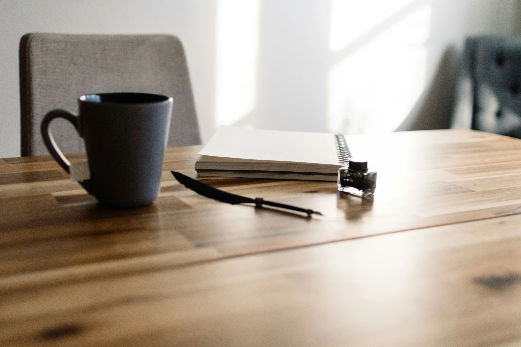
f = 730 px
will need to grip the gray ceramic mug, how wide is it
10.6 cm
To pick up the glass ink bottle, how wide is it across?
4.0 cm
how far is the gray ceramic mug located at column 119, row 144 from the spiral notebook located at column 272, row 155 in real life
20.7 cm
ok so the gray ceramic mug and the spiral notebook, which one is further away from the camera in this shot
the spiral notebook
